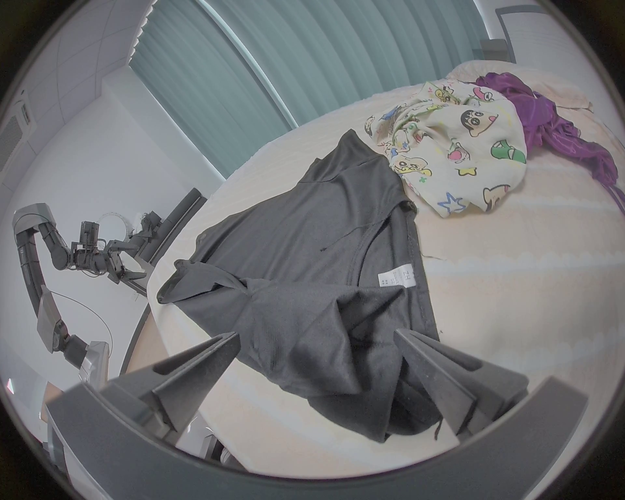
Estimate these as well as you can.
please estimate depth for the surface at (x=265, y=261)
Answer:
Estimated at 24.6 centimetres.
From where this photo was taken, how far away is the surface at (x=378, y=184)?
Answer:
Estimated at 21.0 centimetres.
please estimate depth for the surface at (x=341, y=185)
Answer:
Roughly 26.4 centimetres from the viewpoint.
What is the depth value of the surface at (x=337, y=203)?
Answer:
24.3 centimetres from the camera.
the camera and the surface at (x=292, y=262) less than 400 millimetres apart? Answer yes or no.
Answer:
Yes
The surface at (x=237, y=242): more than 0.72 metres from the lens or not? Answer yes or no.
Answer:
No
